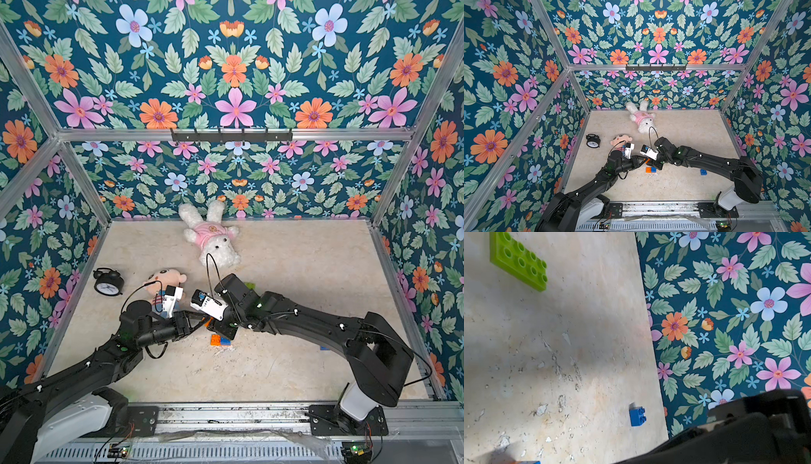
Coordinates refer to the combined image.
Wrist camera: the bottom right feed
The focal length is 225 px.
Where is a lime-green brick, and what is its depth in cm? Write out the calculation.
Position in the image: (518, 257)
Edge pixels: (507, 272), (525, 248)
Size in pixels = √((525 − 507)² + (272 − 248)²) = 30 px
Real size ≈ 3.1 cm
Depth = focal length × real size / size in pixels = 225 × 3.1 / 30 = 23.2 cm
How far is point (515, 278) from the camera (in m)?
0.234
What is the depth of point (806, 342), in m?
0.624
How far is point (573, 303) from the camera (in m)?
0.327
